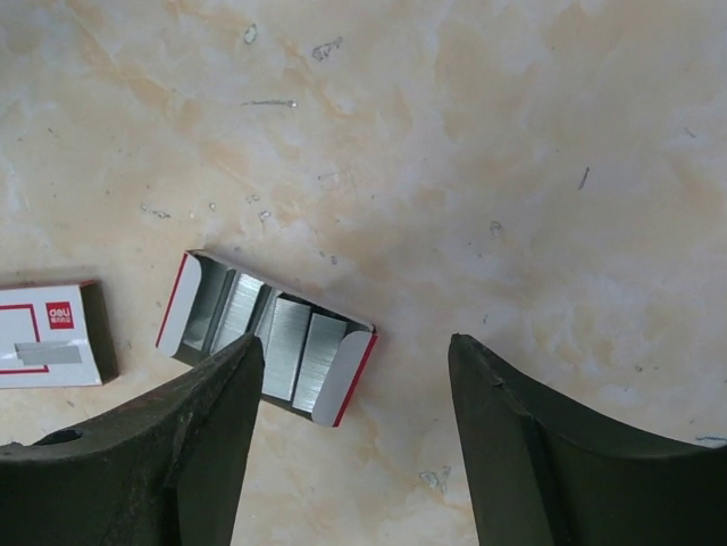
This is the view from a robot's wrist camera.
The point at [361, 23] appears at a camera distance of 6.0 inches.
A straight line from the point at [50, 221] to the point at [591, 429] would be 7.5 inches long.
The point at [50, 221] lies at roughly 7.2 inches from the camera.
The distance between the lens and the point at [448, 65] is 6.0 inches.
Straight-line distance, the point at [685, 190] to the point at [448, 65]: 3.3 inches.
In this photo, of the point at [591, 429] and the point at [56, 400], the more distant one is the point at [56, 400].
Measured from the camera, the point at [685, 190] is 5.9 inches away.
